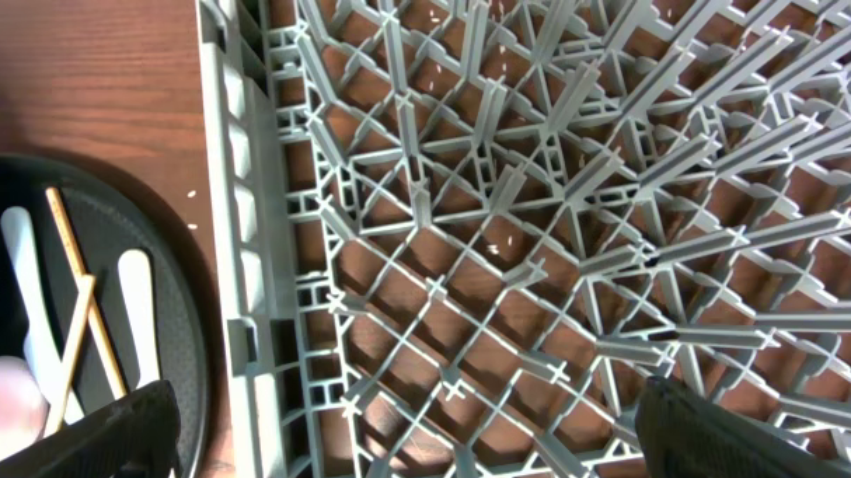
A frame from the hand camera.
1. Sideways distance, fingertips to the shallow black tray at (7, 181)?
1. 0.311 metres to the right
2. 0.311 metres to the left
2
2. The pegged grey plastic rack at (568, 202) is on the left or the right of the end effector?
1. right
2. left
1
3. What's the distance to the pegged grey plastic rack from the camera position?
1. 0.481 metres
2. 0.139 metres
3. 0.211 metres
4. 0.318 metres
4
4. How far must the jaws travel forward to reach the level of the shallow black tray?
1. 0.493 metres
2. 0.266 metres
3. 0.913 metres
4. 0.144 metres
2
